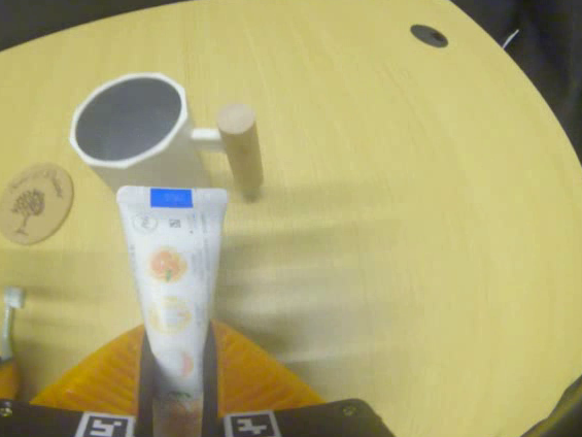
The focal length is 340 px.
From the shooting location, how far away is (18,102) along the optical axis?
11.32 inches

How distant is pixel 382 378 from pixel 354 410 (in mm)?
174

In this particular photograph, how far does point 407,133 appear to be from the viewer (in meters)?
0.315

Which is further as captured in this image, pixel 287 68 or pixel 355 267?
pixel 287 68

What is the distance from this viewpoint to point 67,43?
1.118 feet

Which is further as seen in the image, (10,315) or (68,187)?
(68,187)

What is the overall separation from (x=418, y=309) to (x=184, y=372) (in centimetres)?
19.5

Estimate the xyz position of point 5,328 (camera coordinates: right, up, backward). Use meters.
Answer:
(-0.224, -0.110, -0.193)

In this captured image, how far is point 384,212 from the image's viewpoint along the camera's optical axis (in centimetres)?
27.8

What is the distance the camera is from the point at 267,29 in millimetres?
373

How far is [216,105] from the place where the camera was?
311mm

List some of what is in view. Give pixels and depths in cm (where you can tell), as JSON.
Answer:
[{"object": "white toothpaste tube", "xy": [171, 271]}, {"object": "cup", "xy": [134, 135], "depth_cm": 21.5}, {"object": "toothbrush", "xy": [9, 323], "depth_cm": 19.7}, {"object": "coaster", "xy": [35, 203], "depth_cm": 24.6}]

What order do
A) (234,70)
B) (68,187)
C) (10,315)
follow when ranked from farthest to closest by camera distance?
(234,70) → (68,187) → (10,315)

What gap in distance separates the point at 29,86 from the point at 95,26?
0.155 m

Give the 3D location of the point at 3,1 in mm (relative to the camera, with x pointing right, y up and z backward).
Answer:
(-435, 438, -304)

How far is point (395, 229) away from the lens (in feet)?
0.897

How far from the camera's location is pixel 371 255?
0.862 ft

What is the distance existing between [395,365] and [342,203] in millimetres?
151
